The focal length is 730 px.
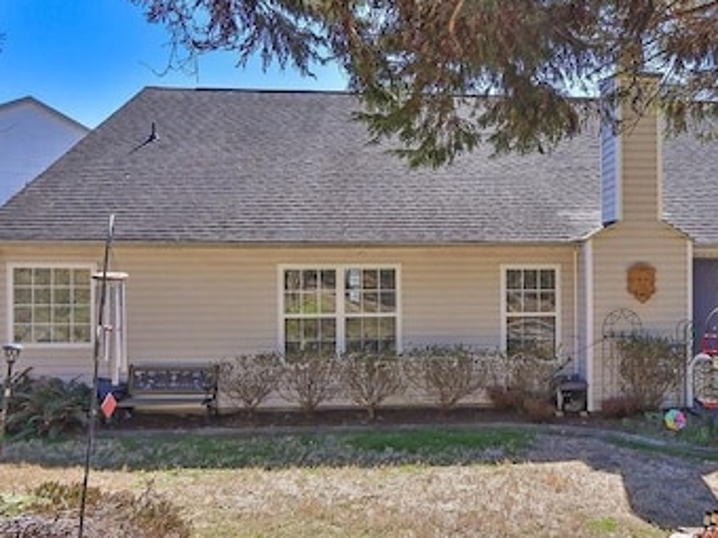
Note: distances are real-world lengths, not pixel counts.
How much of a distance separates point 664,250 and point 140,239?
742 centimetres

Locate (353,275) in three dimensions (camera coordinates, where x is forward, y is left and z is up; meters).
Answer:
(11.43, 0.05, -0.10)

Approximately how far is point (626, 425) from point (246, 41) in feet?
24.2

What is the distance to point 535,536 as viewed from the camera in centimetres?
534

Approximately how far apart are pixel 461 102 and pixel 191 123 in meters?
9.32

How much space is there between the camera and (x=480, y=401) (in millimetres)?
11016

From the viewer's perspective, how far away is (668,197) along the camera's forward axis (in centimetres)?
1175

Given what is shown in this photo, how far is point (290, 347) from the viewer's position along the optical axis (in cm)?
1138

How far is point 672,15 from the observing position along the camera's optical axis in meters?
4.78

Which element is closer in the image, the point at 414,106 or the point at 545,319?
the point at 414,106

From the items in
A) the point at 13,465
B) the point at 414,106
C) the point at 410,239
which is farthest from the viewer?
the point at 410,239

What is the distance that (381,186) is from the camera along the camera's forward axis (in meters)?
12.2

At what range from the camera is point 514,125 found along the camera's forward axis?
5.05m

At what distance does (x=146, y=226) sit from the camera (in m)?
11.3

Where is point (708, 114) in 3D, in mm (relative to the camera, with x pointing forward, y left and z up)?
(6083, -3069, 1361)

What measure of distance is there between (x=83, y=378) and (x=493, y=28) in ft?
30.3

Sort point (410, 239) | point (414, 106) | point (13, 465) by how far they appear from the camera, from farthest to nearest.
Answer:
point (410, 239) > point (13, 465) > point (414, 106)

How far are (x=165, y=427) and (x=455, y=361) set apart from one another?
4.09 meters

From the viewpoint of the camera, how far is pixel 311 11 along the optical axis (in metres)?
4.64

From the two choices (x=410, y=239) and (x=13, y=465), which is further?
(x=410, y=239)

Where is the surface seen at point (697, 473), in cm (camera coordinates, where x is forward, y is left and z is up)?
(713, -347, -211)

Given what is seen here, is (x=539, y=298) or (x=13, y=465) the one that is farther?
(x=539, y=298)

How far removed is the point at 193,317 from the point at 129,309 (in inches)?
35.6
